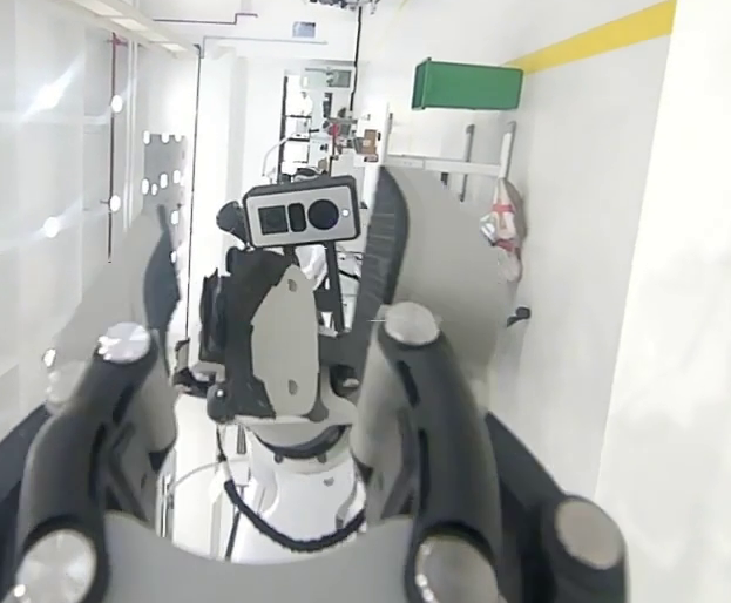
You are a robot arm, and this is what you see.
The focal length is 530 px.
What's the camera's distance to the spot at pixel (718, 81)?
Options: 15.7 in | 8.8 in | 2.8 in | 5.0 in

15.7 in

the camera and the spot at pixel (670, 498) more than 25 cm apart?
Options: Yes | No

Yes

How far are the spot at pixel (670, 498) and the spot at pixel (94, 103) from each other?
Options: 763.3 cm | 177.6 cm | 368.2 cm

763.3 cm

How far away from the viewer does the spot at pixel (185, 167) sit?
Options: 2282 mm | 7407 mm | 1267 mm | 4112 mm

7407 mm

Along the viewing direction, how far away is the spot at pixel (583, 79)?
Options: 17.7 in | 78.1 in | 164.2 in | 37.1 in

78.1 in

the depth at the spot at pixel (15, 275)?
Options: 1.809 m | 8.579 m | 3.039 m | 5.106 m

5.106 m

